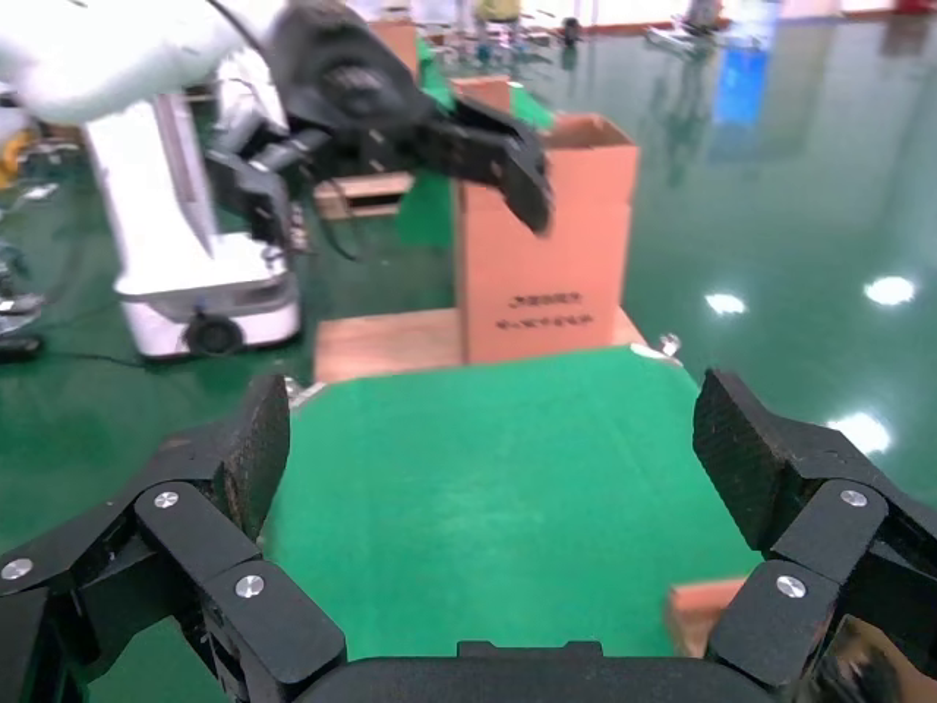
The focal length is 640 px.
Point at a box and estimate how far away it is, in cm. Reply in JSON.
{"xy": [539, 293], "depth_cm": 168.4}
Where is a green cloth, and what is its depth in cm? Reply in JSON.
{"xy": [499, 513], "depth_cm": 75.1}
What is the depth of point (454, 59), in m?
4.753
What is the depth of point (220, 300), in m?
2.297
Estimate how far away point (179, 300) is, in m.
2.241
